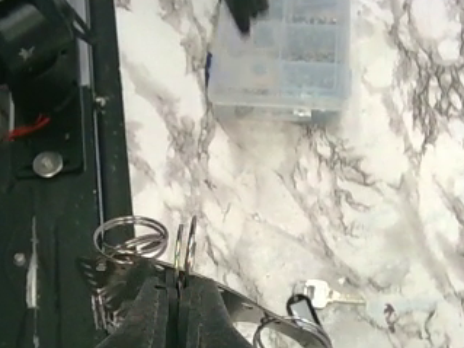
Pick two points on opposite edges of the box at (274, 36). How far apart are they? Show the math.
Physical span ~ 13.7 cm
Edge pixels: (215, 34), (350, 40)
Apparent span = sqrt((350 - 215)**2 + (40 - 34)**2) = 135 px
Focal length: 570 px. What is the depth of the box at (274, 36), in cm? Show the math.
Depth = focal length * physical span / apparent span = 570 * 13.7 / 135 = 57.8 cm
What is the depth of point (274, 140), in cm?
56.8
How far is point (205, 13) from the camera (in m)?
0.654
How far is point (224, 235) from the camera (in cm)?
52.6
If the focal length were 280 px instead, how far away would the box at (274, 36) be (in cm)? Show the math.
Depth = focal length * physical span / apparent span = 280 * 13.7 / 135 = 28.4 cm
